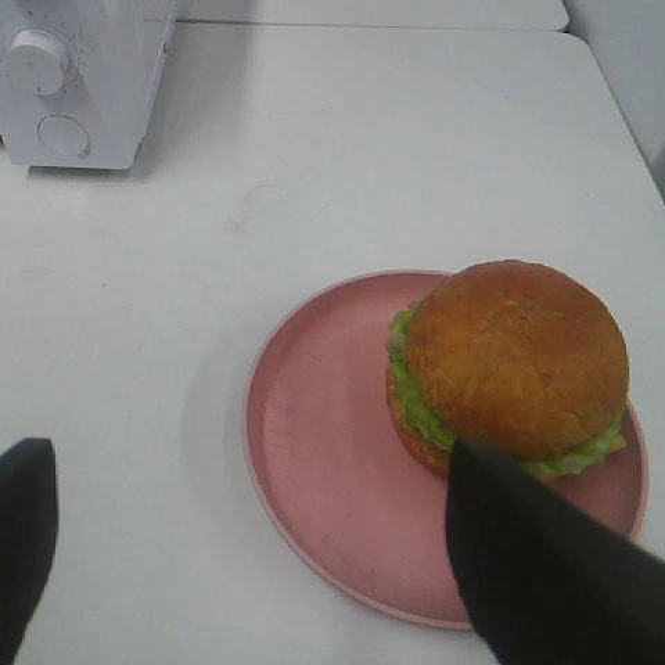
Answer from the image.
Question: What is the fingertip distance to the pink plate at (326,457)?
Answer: around 0.260 meters

